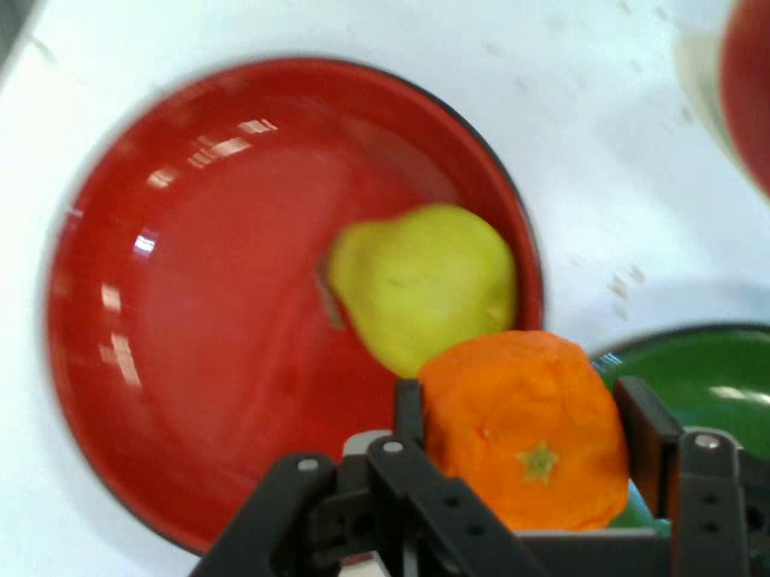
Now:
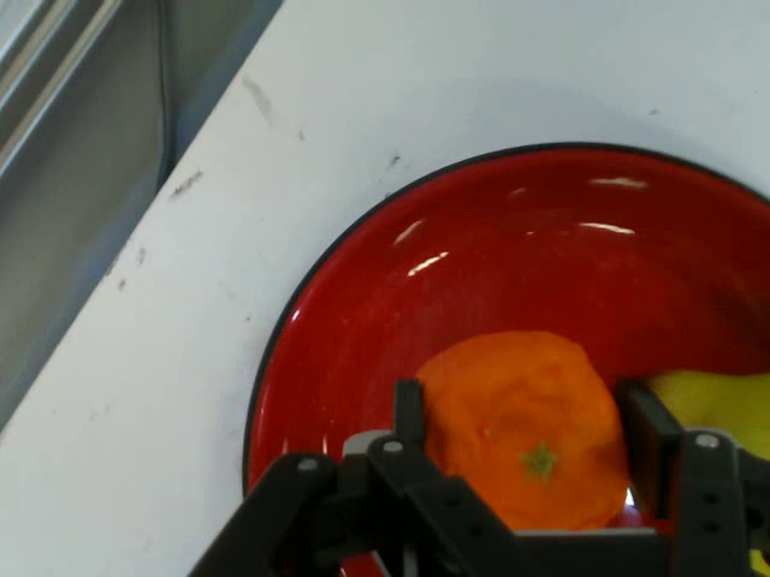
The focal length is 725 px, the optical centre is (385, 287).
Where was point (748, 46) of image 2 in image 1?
out of view
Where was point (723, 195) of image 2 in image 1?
[390, 86]
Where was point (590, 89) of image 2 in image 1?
[305, 18]
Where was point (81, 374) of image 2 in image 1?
out of view
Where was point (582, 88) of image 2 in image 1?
[300, 17]
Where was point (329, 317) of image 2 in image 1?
[102, 223]
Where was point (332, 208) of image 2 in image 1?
[106, 137]
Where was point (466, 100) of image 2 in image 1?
[209, 36]
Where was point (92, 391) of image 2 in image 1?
out of view
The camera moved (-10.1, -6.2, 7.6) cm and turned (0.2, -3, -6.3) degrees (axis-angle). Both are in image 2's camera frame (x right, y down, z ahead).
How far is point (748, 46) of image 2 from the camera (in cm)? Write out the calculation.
In image 1: out of view, so can't triangulate
Depth by eye ≈ 33.3 cm
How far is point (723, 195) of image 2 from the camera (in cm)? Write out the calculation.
In image 1: (390, 86)
Lens distortion: small
Without the rotation = (390, 86) rotated by (-0.2, 3, 6.3) degrees = (450, 92)
Shift in x = 450 - 723 = -273 px
Pixels from centre = 450 - 385 = 65 px
Depth = (focal length * move right - pixels from centre * move ahead) / shift = (725 * (-10.1) - 65 * 7.6) / (-273) = (-7322.5 - 494) / (-273) = -7816.5 / (-273) = 28.6 cm
